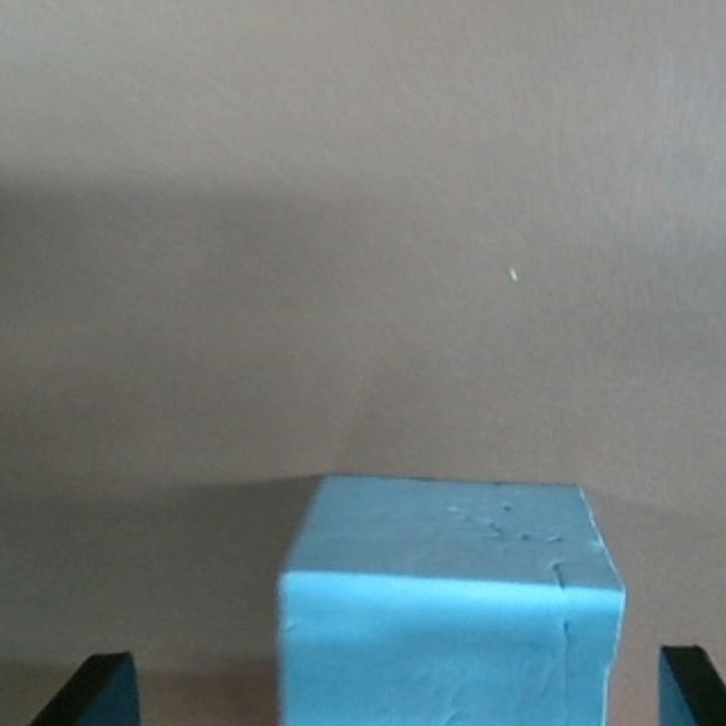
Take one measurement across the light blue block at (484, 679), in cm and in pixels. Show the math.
Physical size ≈ 5.7 cm
Endpoints: (282, 676), (606, 682)
Size in pixels = √((606 − 282)² + (682 − 676)²) = 324 px
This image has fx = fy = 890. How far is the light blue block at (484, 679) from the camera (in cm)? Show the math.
Depth = focal length × physical size / size in pixels = 890 × 5.7 / 324 = 15.7 cm
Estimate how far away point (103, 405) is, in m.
0.21
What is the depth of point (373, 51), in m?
0.20
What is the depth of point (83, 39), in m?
0.20
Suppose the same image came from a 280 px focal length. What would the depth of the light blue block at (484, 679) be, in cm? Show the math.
Depth = focal length × physical size / size in pixels = 280 × 5.7 / 324 = 4.9 cm
